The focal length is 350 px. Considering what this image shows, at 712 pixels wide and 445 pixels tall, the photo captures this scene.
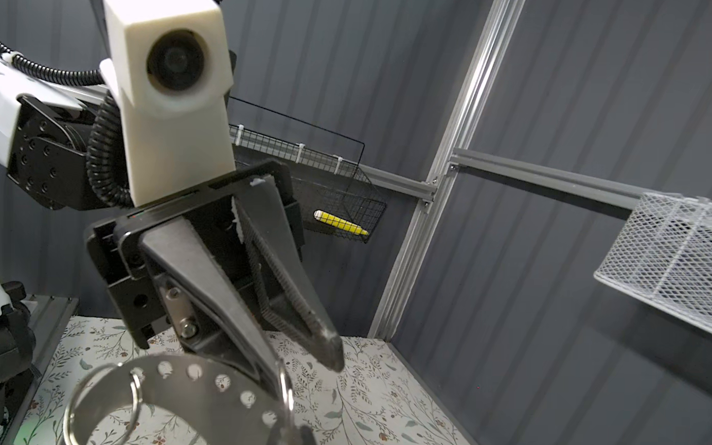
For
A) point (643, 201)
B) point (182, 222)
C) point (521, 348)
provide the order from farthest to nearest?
point (521, 348) → point (643, 201) → point (182, 222)

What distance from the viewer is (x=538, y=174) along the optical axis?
0.69 meters

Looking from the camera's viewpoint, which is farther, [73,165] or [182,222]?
[73,165]

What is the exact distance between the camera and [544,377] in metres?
0.63

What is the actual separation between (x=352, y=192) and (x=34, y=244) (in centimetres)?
63.0

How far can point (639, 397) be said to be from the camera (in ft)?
1.74

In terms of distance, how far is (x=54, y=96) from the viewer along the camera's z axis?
0.801 ft

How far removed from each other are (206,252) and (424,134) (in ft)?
2.56

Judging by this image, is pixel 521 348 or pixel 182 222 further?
pixel 521 348

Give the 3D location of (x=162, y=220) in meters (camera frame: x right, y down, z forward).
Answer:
(-0.083, -0.001, 0.136)

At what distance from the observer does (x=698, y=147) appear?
548 millimetres

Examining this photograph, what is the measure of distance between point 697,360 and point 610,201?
21.3 centimetres

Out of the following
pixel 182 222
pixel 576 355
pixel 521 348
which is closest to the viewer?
pixel 182 222

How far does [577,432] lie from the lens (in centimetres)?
57.8

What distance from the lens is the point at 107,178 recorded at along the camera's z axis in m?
0.20

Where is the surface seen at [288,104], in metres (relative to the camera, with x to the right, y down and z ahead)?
(-0.140, -0.219, 0.690)

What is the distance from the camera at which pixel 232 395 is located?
100 millimetres

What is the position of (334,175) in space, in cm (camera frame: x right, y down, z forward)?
(-5.3, -9.2, 75.0)

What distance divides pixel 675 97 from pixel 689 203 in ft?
0.68

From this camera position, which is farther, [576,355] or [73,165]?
[576,355]

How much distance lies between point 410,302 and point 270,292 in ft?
2.63

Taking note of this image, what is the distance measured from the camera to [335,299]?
0.87 meters

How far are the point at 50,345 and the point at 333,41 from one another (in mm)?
714
